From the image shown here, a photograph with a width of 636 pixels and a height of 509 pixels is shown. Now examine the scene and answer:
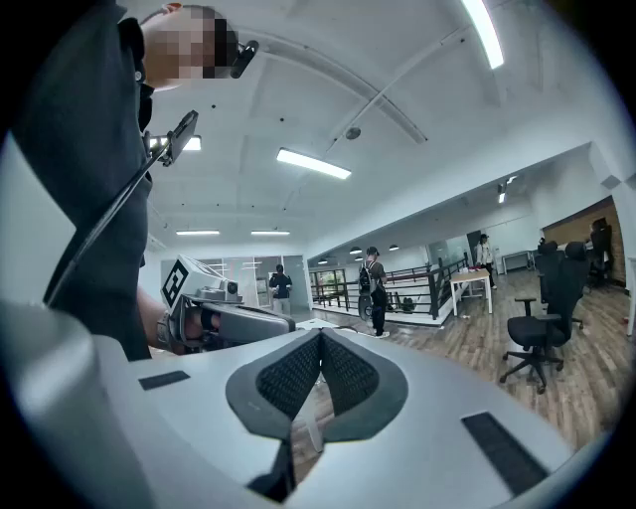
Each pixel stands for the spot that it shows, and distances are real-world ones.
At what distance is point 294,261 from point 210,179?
145.62 inches

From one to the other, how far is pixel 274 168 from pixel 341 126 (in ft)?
5.19

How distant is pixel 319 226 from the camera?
207.76 inches

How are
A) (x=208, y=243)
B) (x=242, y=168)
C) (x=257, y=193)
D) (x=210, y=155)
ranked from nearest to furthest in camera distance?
(x=210, y=155) → (x=242, y=168) → (x=257, y=193) → (x=208, y=243)

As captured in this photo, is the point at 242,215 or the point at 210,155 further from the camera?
the point at 242,215

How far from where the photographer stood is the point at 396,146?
2439 millimetres

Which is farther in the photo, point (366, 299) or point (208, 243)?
point (208, 243)

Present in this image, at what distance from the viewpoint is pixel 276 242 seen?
5267 millimetres

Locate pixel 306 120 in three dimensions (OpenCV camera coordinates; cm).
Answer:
(-22.1, -211.2, 192.3)

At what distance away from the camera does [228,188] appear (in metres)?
3.15

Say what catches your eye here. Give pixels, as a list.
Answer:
- railing (397, 294)

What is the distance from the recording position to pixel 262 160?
8.550ft

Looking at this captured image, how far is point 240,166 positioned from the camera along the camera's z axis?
262.2 cm

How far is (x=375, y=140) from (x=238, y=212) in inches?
162.52

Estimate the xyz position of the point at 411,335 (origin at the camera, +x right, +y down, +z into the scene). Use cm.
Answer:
(155.0, 139.0, 213.4)

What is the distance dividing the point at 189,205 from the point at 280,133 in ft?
10.61

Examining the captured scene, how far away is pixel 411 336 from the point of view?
2.10 metres

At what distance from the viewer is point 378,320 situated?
2356 millimetres
